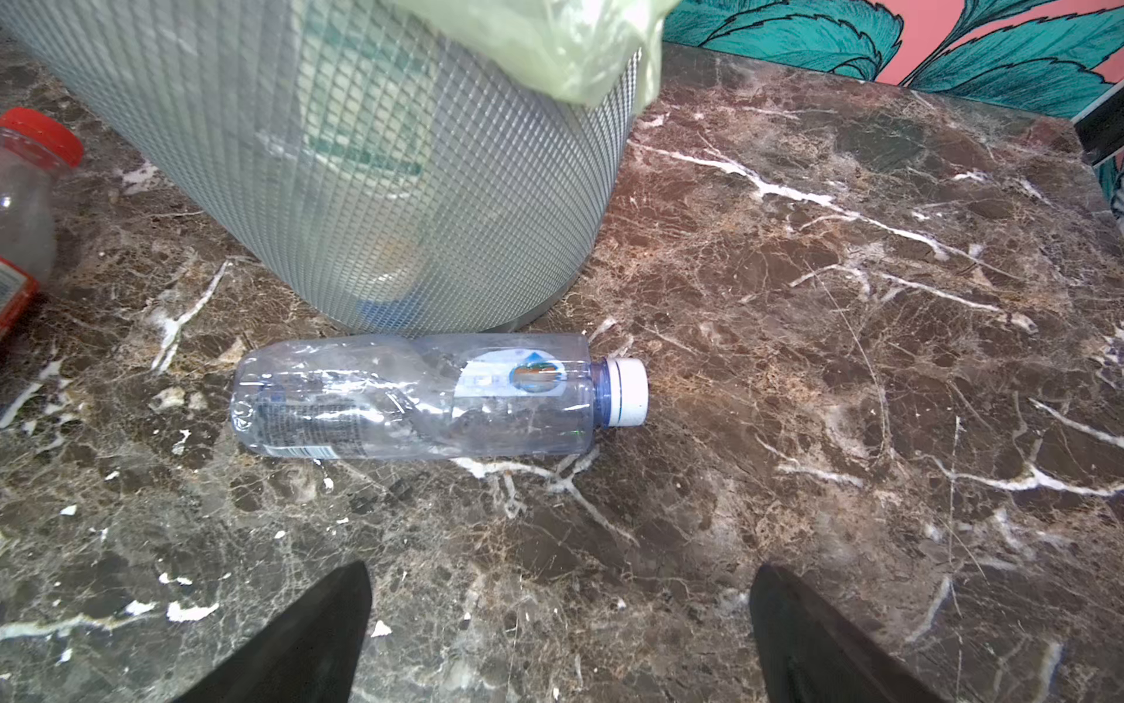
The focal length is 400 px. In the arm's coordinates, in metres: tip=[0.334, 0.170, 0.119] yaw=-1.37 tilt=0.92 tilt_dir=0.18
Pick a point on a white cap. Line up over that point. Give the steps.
White cap: pixel (631, 392)
Going straight down, the gripper lands at: (544, 577)
Error right in the picture ≈ 0.038 m
Error up in the picture ≈ 0.073 m
Picture right, in the arm's axes = (cos(yaw), sin(yaw)) = (cos(-1.37), sin(-1.37)) = (0.199, -0.980)
Picture up, in the arm's axes = (-sin(yaw), cos(yaw)) = (0.980, 0.199)
Move = error right × picture right + error up × picture up = 0.038 × (0.199, -0.980) + 0.073 × (0.980, 0.199) = (0.079, -0.023) m
Target = tip + move = (0.334, 0.170) + (0.079, -0.023) = (0.413, 0.147) m
Length of the move = √(0.079² + (-0.023)²) = 0.082 m
Lined up already (within 0.02 m)? 0.082 ≥ 0.02, so no
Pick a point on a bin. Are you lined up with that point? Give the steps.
Bin: pixel (365, 182)
Going straight down, the gripper lands at: (544, 577)
Error right in the picture ≈ -0.058 m
Error up in the picture ≈ 0.104 m
Picture right, in the arm's axes = (cos(yaw), sin(yaw)) = (cos(-1.37), sin(-1.37)) = (0.199, -0.980)
Picture up, in the arm's axes = (-sin(yaw), cos(yaw)) = (0.980, 0.199)
Move = error right × picture right + error up × picture up = -0.058 × (0.199, -0.980) + 0.104 × (0.980, 0.199) = (0.090, 0.078) m
Target = tip + move = (0.334, 0.170) + (0.090, 0.078) = (0.424, 0.248) m
Length of the move = √(0.090² + 0.078²) = 0.119 m
Lined up (within 0.02 m)? 0.119 ≥ 0.02, so no
